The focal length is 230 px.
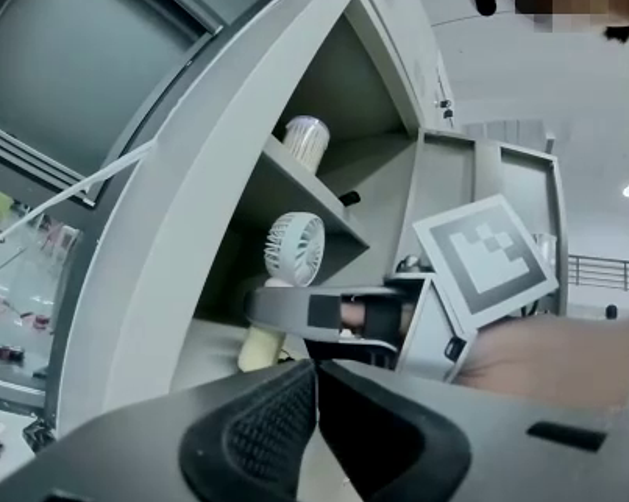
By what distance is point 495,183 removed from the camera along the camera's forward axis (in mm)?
307

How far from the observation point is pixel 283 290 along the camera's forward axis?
0.469ft

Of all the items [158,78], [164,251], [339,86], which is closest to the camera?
[164,251]

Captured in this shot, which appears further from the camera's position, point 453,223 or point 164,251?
point 453,223

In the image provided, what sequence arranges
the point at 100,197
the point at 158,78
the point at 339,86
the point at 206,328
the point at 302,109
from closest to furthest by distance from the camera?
the point at 206,328, the point at 339,86, the point at 302,109, the point at 100,197, the point at 158,78

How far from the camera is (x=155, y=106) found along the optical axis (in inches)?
24.28

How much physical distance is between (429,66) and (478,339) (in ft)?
1.989

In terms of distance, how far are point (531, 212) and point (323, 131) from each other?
1.118ft

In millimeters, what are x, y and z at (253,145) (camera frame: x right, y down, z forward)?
(-35, -61, 127)

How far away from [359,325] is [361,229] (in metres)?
0.236

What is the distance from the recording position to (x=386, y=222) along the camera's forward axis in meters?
0.372

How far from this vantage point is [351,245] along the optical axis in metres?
0.393

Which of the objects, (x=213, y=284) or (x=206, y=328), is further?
(x=213, y=284)

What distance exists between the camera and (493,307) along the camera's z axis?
9.6 cm

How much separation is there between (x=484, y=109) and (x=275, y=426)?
2.260 meters

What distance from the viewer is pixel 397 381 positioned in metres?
0.082

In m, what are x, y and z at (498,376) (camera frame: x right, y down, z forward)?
(0.102, 0.070, 0.101)

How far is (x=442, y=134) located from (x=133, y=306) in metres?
0.464

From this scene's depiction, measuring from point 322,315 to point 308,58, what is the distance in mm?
186

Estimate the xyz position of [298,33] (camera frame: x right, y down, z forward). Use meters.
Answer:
(-0.012, -0.165, 0.140)

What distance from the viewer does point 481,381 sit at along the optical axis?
0.106 meters

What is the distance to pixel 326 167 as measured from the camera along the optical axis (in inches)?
20.47

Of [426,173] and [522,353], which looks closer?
[522,353]
